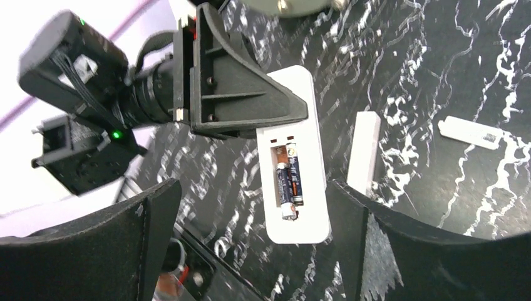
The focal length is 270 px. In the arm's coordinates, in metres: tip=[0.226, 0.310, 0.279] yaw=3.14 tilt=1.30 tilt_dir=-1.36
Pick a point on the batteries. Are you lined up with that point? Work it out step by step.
Batteries: pixel (289, 178)
Going straight down, the gripper lands at: (302, 200)
Offset right in the image ≈ -0.007 m
Offset up in the image ≈ 0.016 m
Image right, in the arm's axes = (cos(yaw), sin(yaw)) = (cos(3.14), sin(3.14)) = (-1.000, 0.002)
Image up, in the arm's axes = (-sin(yaw), cos(yaw)) = (-0.002, -1.000)
Move = offset right × image right + offset up × image up = -0.007 × (-1.000, 0.002) + 0.016 × (-0.002, -1.000) = (0.007, -0.016) m
Target = tip + move = (0.226, 0.310) + (0.007, -0.016) = (0.233, 0.294) m
Length of the move = √(0.007² + (-0.016)²) = 0.017 m
Lined up (within 0.02 m)? 0.017 < 0.02, so yes
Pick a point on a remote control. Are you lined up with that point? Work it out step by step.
Remote control: pixel (316, 163)
Going straight down, the gripper lands at: (302, 200)
Offset right in the image ≈ 0.013 m
Offset up in the image ≈ 0.025 m
Image right, in the arm's axes = (cos(yaw), sin(yaw)) = (cos(3.14), sin(3.14)) = (-1.000, 0.002)
Image up, in the arm's axes = (-sin(yaw), cos(yaw)) = (-0.002, -1.000)
Move = offset right × image right + offset up × image up = 0.013 × (-1.000, 0.002) + 0.025 × (-0.002, -1.000) = (-0.013, -0.025) m
Target = tip + move = (0.226, 0.310) + (-0.013, -0.025) = (0.213, 0.285) m
Length of the move = √((-0.013)² + (-0.025)²) = 0.028 m
Lined up (within 0.02 m)? 0.028 ≥ 0.02, so no
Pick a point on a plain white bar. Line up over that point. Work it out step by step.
Plain white bar: pixel (365, 154)
Going straight down, the gripper lands at: (302, 200)
Offset right in the image ≈ 0.001 m
Offset up in the image ≈ 0.085 m
Image right, in the arm's axes = (cos(yaw), sin(yaw)) = (cos(3.14), sin(3.14)) = (-1.000, 0.002)
Image up, in the arm's axes = (-sin(yaw), cos(yaw)) = (-0.002, -1.000)
Move = offset right × image right + offset up × image up = 0.001 × (-1.000, 0.002) + 0.085 × (-0.002, -1.000) = (-0.001, -0.085) m
Target = tip + move = (0.226, 0.310) + (-0.001, -0.085) = (0.225, 0.225) m
Length of the move = √((-0.001)² + (-0.085)²) = 0.085 m
Already lined up (within 0.02 m)? 0.085 ≥ 0.02, so no
